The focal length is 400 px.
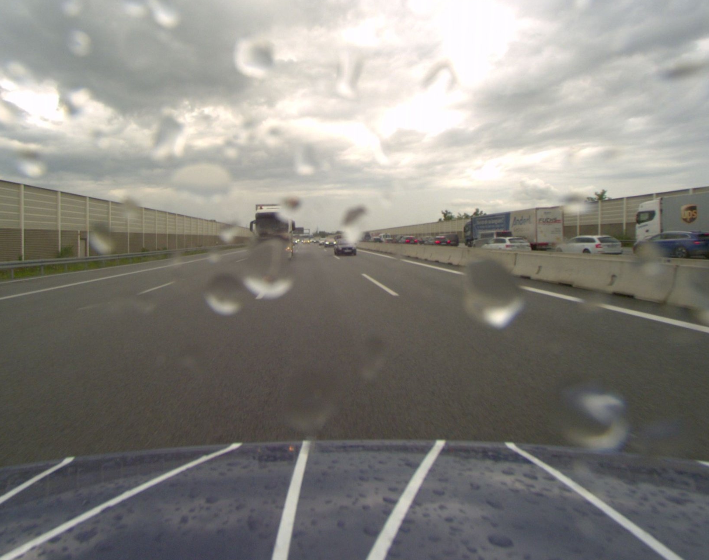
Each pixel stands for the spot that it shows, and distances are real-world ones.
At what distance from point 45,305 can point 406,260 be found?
782 inches

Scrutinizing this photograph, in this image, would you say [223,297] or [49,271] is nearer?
[223,297]

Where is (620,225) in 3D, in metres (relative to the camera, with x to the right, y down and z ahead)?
(31.57, -6.80, 51.68)

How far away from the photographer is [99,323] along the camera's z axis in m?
7.67

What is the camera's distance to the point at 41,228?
2571 cm

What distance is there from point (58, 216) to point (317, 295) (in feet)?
90.2

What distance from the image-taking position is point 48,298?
1119 centimetres

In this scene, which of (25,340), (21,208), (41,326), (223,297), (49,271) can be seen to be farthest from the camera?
(21,208)

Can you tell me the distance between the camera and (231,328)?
23.7 ft

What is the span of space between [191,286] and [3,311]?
5.47 meters

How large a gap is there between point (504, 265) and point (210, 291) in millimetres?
10568

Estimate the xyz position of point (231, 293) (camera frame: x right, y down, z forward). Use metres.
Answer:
(-3.81, 0.40, 11.81)

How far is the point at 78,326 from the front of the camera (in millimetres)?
7510

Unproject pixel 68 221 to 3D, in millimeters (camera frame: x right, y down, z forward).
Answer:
(-23007, -4577, 28989)

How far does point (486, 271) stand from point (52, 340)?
47.7ft

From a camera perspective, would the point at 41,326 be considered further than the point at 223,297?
No

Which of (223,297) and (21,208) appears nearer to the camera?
(223,297)

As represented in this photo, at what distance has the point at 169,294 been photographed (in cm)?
1165

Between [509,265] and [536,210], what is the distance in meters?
25.6

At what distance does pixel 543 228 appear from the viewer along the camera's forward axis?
37.5 m

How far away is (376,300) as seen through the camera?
1039cm

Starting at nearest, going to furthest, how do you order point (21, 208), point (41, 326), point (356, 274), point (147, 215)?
point (41, 326) → point (356, 274) → point (21, 208) → point (147, 215)

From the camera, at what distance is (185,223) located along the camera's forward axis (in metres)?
58.4
